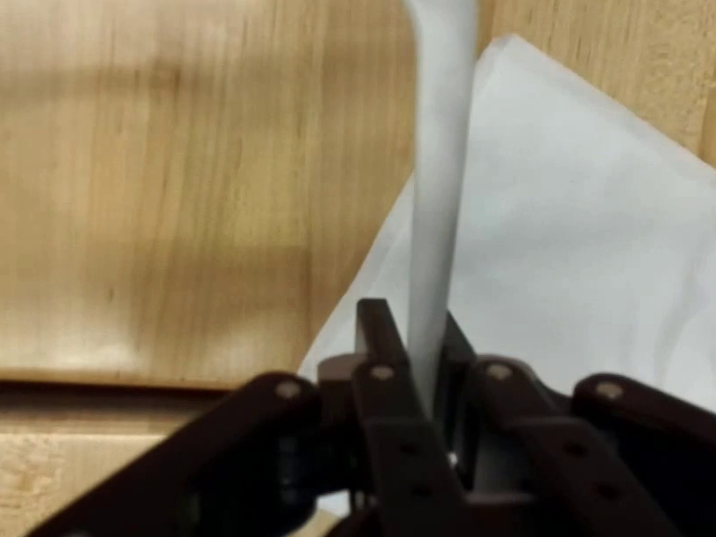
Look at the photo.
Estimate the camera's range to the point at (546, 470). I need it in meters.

0.095 meters.

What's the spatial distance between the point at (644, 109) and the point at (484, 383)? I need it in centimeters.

14.5 centimeters.

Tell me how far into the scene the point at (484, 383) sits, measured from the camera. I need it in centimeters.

12.7 centimeters.

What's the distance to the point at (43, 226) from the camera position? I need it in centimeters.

18.8 centimeters.

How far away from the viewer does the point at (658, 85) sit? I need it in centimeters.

22.9 centimeters.

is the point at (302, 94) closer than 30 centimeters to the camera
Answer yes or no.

Yes.

